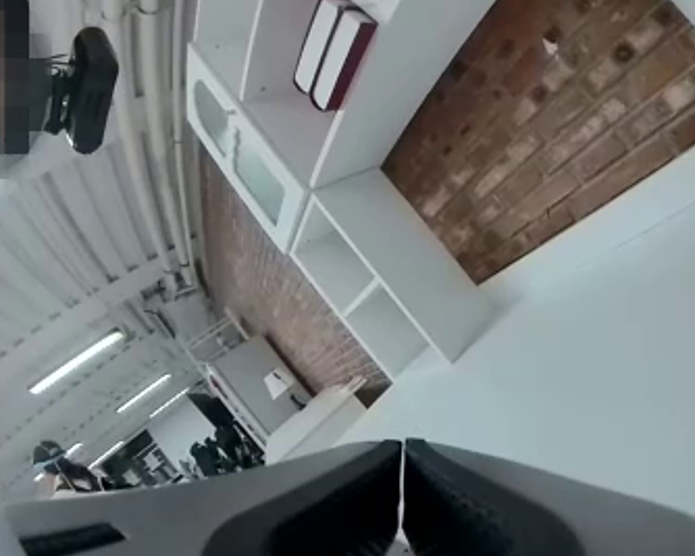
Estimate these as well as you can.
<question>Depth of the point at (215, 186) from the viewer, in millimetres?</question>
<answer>2092 millimetres</answer>
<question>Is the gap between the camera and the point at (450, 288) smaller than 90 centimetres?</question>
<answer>yes</answer>
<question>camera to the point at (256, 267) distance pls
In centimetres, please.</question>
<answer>220.2 centimetres</answer>
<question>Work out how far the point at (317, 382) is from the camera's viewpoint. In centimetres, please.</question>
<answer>255.4 centimetres</answer>
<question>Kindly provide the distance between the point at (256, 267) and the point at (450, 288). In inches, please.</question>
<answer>67.6 inches</answer>
